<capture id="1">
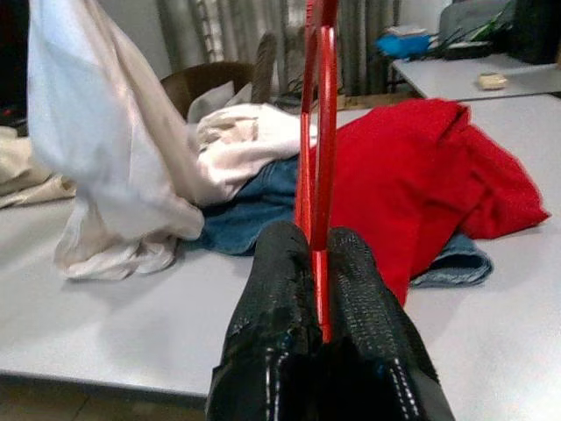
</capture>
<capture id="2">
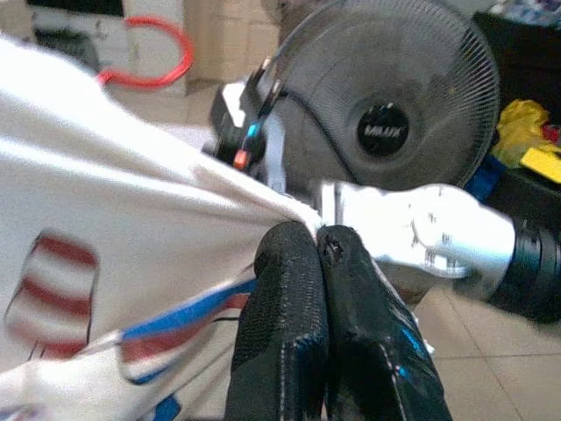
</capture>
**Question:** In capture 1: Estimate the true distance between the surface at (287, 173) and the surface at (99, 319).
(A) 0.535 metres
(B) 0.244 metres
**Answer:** B

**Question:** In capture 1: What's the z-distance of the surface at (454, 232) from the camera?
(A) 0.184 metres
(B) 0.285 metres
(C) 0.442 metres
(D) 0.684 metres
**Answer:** B

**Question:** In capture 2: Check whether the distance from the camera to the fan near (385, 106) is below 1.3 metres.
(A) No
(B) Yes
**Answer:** B

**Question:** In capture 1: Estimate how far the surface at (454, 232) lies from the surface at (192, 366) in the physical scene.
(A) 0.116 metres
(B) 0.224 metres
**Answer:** B

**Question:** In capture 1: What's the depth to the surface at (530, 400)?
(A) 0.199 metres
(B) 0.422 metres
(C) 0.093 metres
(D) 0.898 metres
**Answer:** A

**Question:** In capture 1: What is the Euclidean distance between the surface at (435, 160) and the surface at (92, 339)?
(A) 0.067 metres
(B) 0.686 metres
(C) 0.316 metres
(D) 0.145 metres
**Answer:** C

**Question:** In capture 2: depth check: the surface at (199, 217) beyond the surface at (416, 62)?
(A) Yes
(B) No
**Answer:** B

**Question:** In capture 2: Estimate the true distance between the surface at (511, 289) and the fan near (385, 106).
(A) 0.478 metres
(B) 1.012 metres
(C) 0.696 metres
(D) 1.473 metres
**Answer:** A

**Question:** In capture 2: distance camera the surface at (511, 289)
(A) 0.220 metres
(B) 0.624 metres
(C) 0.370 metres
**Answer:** A

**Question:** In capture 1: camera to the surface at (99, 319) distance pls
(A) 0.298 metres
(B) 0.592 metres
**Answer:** A

